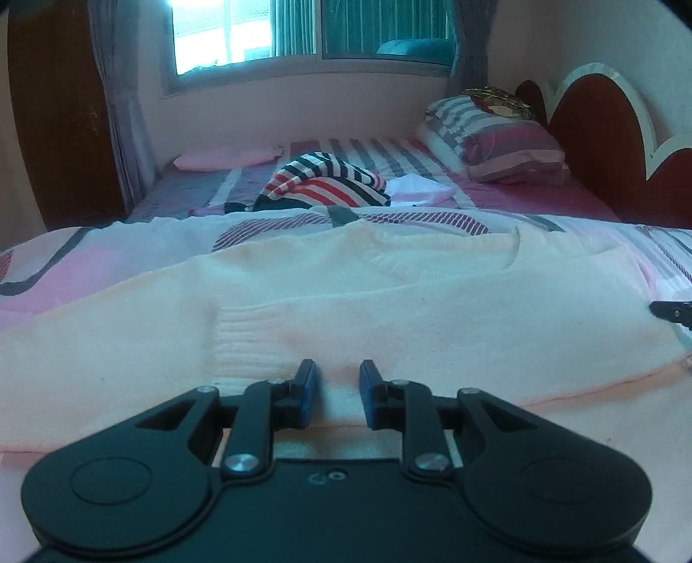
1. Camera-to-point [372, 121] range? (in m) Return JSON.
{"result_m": 1.59}
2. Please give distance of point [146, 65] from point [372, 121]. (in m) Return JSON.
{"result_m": 1.34}
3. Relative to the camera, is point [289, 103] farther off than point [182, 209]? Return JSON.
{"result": true}
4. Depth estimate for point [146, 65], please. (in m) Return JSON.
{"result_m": 1.21}
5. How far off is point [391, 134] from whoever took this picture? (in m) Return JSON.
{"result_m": 1.65}
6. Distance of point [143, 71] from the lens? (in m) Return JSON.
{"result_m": 1.22}
